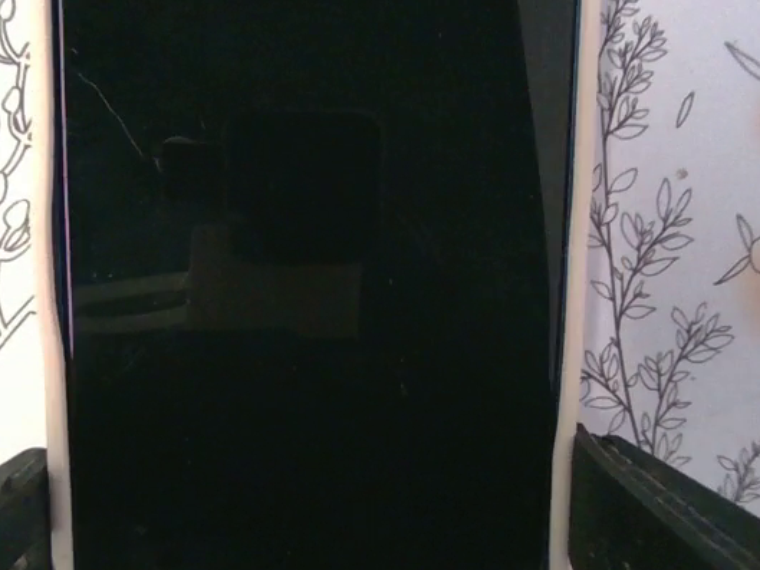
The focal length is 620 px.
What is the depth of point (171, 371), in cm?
9.2
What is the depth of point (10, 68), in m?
0.09
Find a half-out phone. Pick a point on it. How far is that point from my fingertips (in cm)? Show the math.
Where the fingertips would meet: at (324, 477), depth ≈ 9.5 cm
Half-out phone: at (302, 246), depth ≈ 9.1 cm
Forward = object depth − fingertip depth = 9.1 − 9.5 = -0.4 cm
Right of the fingertips ≈ -0.3 cm
Down from the fingertips ≈ -3.6 cm
Total distance = √(forward² + right² + down²) = √((-0.4)² + (-0.3)² + (-3.6)²) = 3.6 cm
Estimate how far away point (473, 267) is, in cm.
9.4
